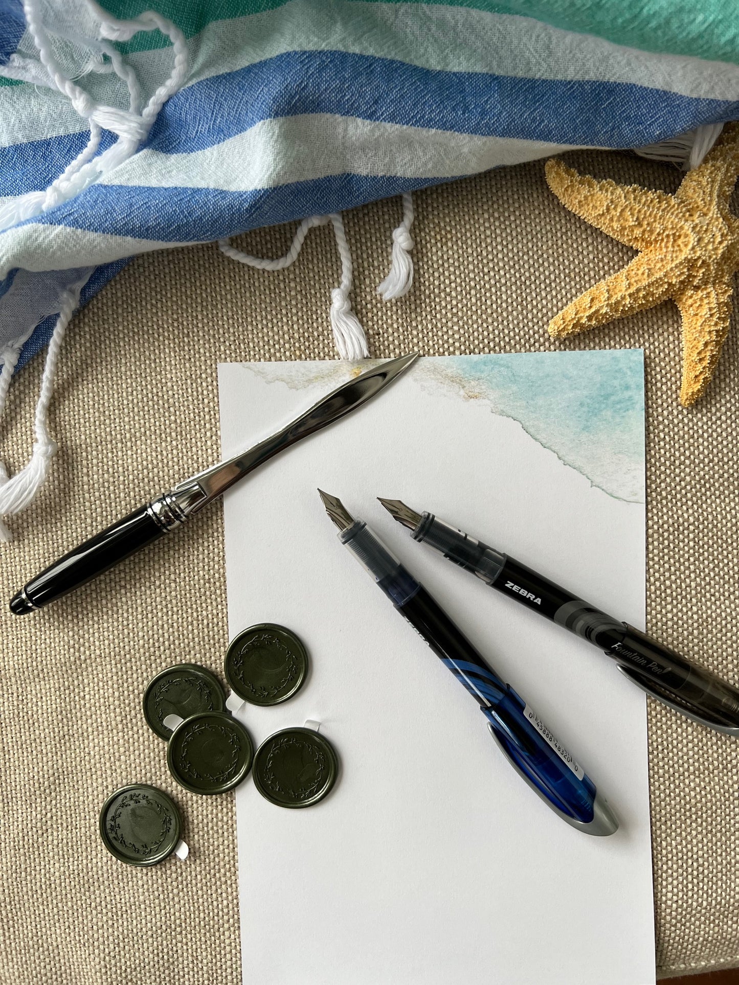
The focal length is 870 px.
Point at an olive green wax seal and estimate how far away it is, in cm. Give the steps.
Location: (210, 753)
Opposite edges: (169, 766), (250, 739)
Apparent size = sqrt((250 - 169)^2 + (766 - 739)^2) = 85 px
Actual size ≈ 2.8 cm
Depth = focal length * actual size / apparent size = 870 * 2.8 / 85 = 28.7 cm
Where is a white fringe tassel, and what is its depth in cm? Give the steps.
Location: (340, 295)
Opposite edges: (228, 239), (367, 353)
Apparent size = sqrt((367 - 228)^2 + (353 - 239)^2) = 180 px
Actual size ≈ 5.9 cm
Depth = focal length * actual size / apparent size = 870 * 5.9 / 180 = 28.5 cm
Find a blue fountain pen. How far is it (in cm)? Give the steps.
Location: (481, 685)
Opposite edges: (318, 489), (605, 832)
Apparent size = sqrt((605 - 318)^2 + (832 - 489)^2) = 447 px
Actual size ≈ 14.5 cm
Depth = focal length * actual size / apparent size = 870 * 14.5 / 447 = 28.2 cm
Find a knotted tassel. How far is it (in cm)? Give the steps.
Location: (400, 256)
Opposite edges: (391, 299), (410, 193)
Apparent size = sqrt((410 - 391)^2 + (299 - 193)^2) = 108 px
Actual size ≈ 3.5 cm
Depth = focal length * actual size / apparent size = 870 * 3.5 / 108 = 28.2 cm
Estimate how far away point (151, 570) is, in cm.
29.1
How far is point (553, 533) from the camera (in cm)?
29.3
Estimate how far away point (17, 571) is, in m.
0.292
